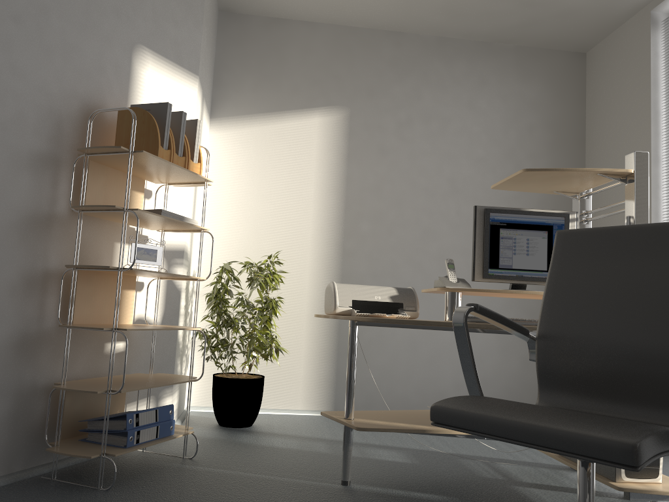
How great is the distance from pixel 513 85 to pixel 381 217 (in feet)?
5.09

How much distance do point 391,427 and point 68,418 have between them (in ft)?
4.61

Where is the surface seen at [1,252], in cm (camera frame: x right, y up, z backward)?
(-131, -1, -228)

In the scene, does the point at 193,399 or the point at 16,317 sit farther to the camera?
the point at 193,399

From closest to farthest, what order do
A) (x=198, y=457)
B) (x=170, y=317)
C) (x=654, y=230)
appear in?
(x=654, y=230) < (x=198, y=457) < (x=170, y=317)

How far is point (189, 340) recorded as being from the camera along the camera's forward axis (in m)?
4.01

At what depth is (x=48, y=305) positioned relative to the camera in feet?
8.20

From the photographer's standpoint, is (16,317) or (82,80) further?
(82,80)

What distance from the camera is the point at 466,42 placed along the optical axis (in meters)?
4.67

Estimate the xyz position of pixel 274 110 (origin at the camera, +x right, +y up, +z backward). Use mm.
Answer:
(-460, 1073, -4414)

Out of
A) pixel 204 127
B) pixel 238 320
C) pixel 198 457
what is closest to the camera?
pixel 198 457

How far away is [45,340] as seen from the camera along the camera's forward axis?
98.0 inches

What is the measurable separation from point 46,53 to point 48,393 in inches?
57.6

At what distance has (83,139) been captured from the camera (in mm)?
2675

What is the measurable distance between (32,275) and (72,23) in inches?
45.0

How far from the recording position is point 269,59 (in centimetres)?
445

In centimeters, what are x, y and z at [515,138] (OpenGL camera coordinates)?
(145, 90, -464)

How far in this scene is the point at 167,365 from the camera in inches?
130

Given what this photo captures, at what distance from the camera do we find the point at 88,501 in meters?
2.14

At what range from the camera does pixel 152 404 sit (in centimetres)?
318

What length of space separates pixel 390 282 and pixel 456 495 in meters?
2.10

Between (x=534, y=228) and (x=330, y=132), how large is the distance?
6.75 feet
